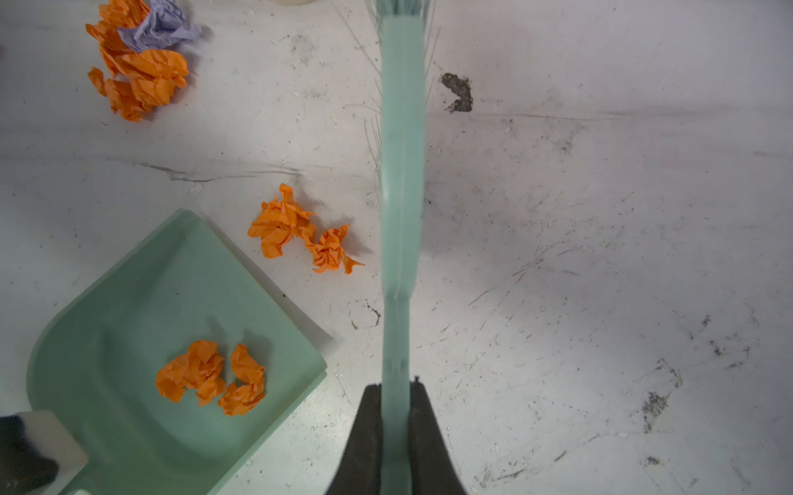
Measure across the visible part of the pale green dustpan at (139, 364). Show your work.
Real size ≈ 15.7 cm
Edge pixels: (79, 295), (234, 473)
Size in pixels = sqrt((234 - 79)^2 + (473 - 295)^2) = 236 px
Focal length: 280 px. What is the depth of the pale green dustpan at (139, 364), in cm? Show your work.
Depth = focal length * real size / size in pixels = 280 * 15.7 / 236 = 18.6 cm
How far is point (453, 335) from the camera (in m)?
0.20
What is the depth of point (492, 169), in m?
0.21
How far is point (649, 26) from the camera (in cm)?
21.3
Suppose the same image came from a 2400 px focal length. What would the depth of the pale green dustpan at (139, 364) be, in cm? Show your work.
Depth = focal length * real size / size in pixels = 2400 * 15.7 / 236 = 159.7 cm
